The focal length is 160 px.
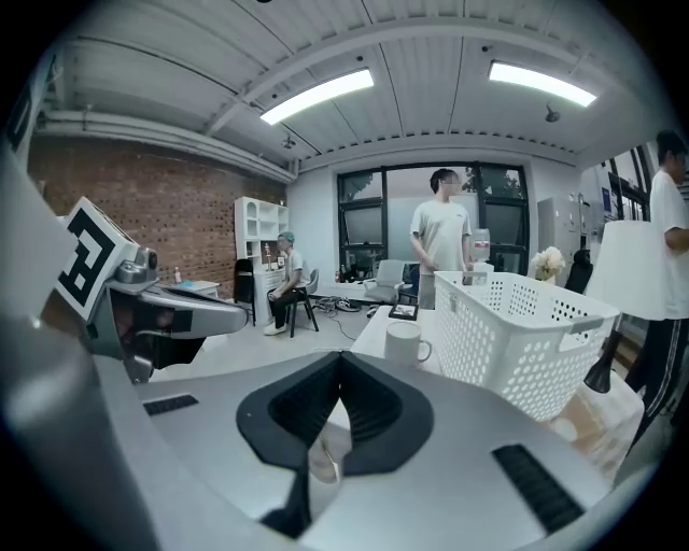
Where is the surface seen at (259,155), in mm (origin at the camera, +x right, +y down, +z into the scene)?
(-1337, -1866, 2057)

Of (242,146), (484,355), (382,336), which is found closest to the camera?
(484,355)

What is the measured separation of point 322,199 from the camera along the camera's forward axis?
298.8 cm

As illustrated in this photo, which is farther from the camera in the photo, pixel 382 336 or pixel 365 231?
pixel 365 231

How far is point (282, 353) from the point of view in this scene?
1.574 meters

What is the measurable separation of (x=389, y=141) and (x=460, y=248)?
2.307m

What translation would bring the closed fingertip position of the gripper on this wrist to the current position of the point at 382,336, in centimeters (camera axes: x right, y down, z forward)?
(12.9, 15.0, 39.8)

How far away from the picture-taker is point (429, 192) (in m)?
2.536

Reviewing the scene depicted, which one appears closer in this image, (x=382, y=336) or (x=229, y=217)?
(x=382, y=336)

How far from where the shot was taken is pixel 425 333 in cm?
50.0

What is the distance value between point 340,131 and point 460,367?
3063 millimetres

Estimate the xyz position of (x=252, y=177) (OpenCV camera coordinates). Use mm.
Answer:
(-1677, -1759, 2464)

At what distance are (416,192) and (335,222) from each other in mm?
1612

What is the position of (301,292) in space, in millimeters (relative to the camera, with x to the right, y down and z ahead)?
(-515, 218, 1903)

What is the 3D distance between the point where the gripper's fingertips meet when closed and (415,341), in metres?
0.288

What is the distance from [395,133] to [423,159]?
668 mm

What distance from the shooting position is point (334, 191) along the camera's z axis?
2.986 metres

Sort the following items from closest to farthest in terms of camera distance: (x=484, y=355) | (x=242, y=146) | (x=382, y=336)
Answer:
(x=484, y=355), (x=382, y=336), (x=242, y=146)

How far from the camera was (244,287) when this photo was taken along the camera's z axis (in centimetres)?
220.0

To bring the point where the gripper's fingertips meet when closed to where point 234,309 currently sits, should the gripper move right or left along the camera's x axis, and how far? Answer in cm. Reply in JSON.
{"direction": "left", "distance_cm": 10.4}

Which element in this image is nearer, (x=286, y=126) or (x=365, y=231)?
(x=286, y=126)

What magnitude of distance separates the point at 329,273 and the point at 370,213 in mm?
1420

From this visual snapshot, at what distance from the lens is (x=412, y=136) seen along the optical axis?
2.077 m

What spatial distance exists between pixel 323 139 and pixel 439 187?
2.252m

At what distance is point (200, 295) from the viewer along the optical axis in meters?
0.147

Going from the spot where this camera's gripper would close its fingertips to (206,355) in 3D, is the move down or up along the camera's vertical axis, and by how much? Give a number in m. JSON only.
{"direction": "down", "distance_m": 0.855}

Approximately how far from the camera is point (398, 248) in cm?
290.9
